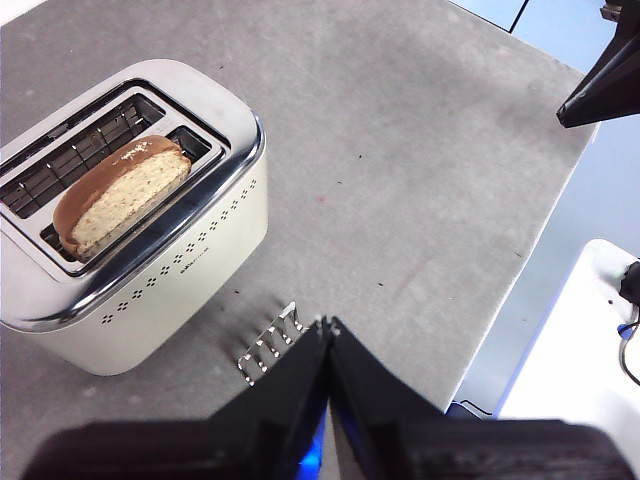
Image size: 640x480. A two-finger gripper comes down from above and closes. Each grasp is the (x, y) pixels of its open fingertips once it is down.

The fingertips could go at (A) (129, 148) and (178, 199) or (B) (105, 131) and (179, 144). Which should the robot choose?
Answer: A

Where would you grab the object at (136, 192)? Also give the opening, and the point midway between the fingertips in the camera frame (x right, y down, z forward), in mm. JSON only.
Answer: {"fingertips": [[51, 193], [169, 209]], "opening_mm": 84, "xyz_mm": [-157, -28, 331]}

